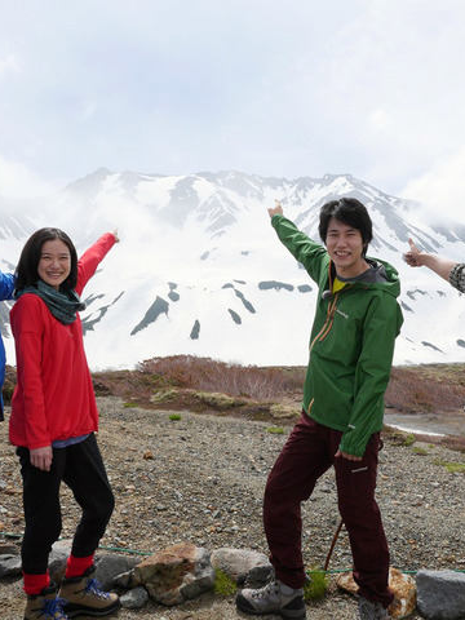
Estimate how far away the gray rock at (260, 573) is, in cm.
406.6
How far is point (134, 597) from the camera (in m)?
3.81
